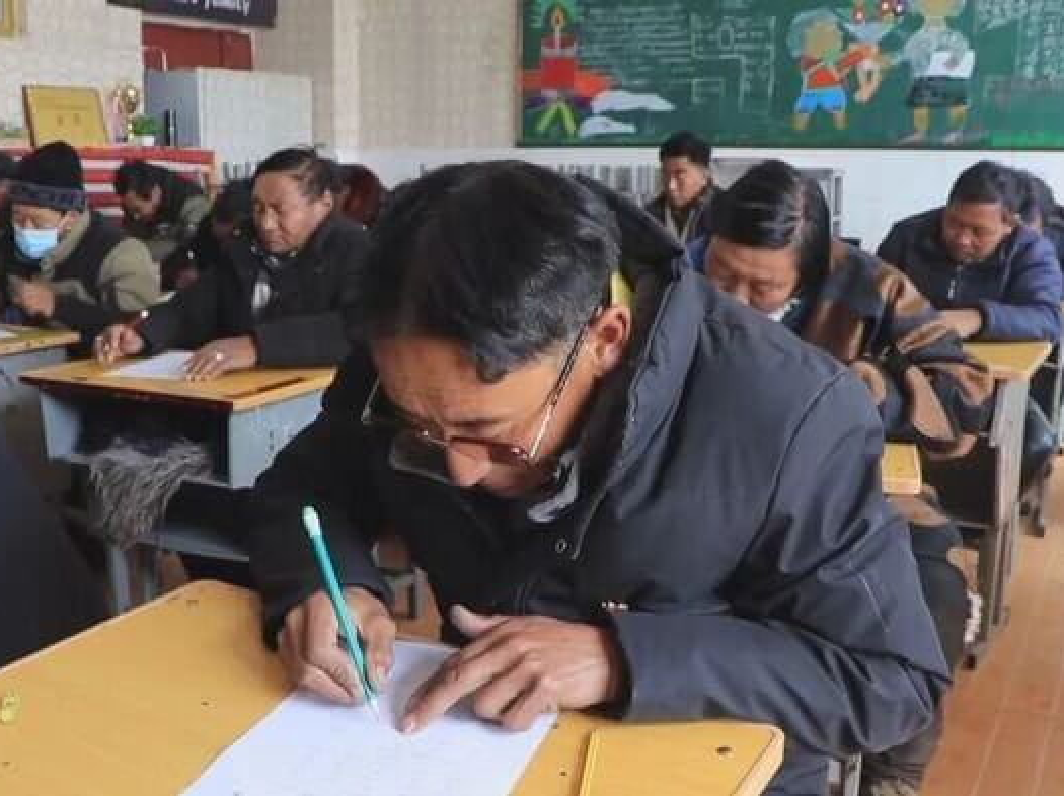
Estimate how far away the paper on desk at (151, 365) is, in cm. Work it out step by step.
Endpoints: (111, 369), (186, 369)
True span: about 17.1 cm
Apparent span = 186 - 111 = 75 px
Focal length: about 1210 px
Depth = focal length * true span / apparent span = 1210 * 17.1 / 75 = 275.9 cm
